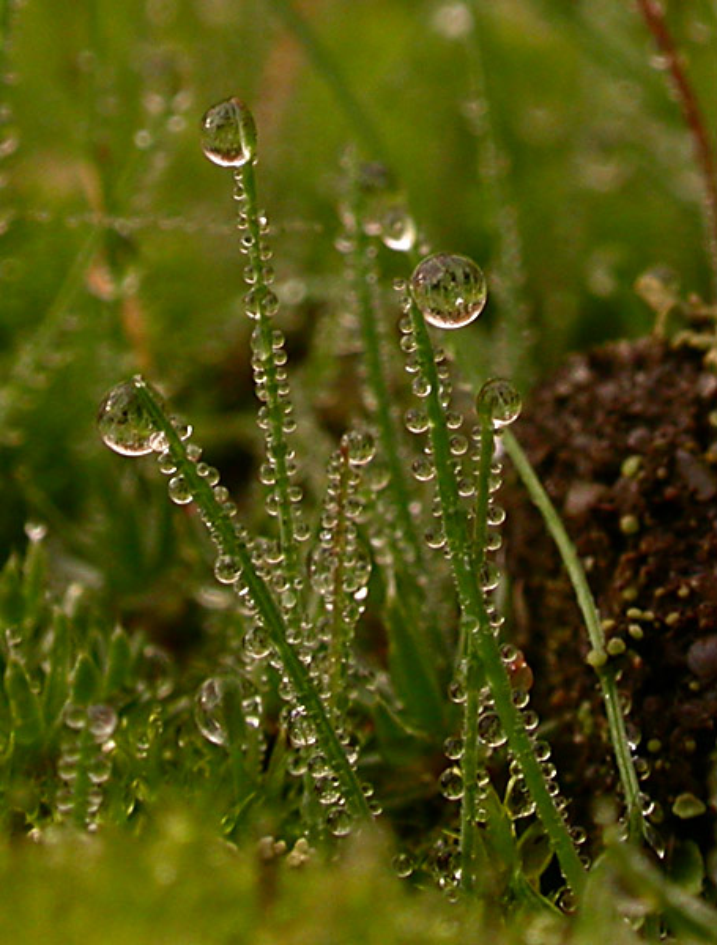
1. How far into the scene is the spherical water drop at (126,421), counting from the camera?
4.6 cm
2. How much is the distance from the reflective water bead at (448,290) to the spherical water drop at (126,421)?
0.9 cm
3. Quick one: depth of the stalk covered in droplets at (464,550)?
4.6 cm
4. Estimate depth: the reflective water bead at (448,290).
4.6 cm
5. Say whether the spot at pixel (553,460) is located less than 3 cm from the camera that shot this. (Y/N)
N
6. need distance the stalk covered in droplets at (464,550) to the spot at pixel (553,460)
1.4 cm
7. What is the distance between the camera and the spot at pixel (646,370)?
5.9 cm
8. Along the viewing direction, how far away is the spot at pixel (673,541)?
5.4 cm
